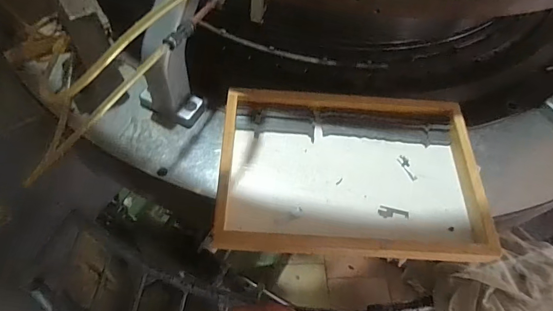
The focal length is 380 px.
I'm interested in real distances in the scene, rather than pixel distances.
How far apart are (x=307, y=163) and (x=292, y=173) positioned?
24 mm

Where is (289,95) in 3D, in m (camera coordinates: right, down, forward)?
(0.017, -0.080, 0.502)

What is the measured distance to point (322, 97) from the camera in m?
0.504

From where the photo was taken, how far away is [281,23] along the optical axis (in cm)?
59.8

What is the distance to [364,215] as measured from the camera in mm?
436

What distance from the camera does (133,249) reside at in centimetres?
91.4

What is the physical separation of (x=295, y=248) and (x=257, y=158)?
0.394 feet

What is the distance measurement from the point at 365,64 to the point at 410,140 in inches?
5.35

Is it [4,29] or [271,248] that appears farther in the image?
[4,29]

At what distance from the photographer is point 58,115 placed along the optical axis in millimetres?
474

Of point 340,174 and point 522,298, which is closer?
point 340,174

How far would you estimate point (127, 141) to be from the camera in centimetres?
46.9

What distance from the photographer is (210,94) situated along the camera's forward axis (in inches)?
22.69

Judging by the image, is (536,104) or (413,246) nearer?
(413,246)

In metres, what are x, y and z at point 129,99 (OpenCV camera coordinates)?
(-0.196, -0.075, 0.499)

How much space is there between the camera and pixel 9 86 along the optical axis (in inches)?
20.33

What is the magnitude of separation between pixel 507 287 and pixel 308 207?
1.060ft

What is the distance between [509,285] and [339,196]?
0.987 feet

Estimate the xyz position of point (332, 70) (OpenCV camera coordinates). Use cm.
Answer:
(7.9, -12.2, 54.3)

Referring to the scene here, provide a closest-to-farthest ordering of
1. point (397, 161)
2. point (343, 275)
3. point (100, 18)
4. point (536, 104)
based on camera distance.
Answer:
point (100, 18), point (397, 161), point (536, 104), point (343, 275)

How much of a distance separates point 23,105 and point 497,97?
2.173 ft

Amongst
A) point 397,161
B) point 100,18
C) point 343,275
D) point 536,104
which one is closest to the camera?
point 100,18

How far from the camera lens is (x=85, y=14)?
389 mm
